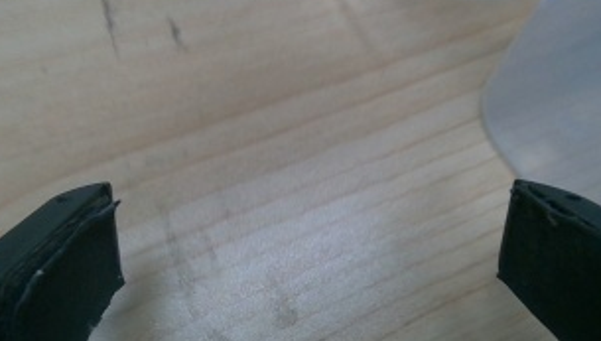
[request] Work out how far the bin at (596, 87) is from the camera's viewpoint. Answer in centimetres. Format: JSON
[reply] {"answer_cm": 14.8}
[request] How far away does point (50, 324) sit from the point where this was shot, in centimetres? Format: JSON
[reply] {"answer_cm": 6.3}
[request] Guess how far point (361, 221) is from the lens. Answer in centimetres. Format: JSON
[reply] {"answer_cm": 12.3}
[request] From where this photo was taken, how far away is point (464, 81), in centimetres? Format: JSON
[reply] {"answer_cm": 15.1}
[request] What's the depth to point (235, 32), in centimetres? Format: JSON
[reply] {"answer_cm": 15.0}
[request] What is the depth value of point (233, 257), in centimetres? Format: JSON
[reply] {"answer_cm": 11.4}
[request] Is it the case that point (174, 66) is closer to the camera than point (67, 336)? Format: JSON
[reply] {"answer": false}
